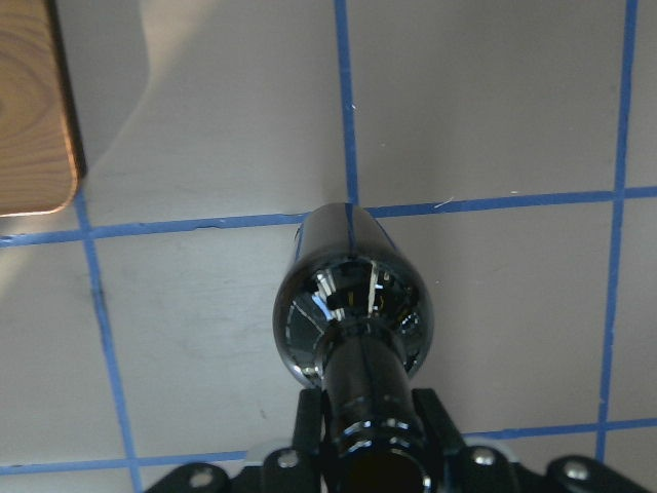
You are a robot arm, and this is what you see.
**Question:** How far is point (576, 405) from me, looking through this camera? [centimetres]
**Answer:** Around 47.8 centimetres.

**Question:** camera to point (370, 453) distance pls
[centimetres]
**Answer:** Around 12.2 centimetres.

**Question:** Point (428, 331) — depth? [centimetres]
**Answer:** 21.5 centimetres or so.

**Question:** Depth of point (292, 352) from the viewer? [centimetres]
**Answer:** Looks like 20.9 centimetres.

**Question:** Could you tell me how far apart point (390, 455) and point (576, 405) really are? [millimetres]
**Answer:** Best guess: 438 millimetres.

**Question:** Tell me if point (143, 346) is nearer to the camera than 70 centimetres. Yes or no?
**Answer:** yes

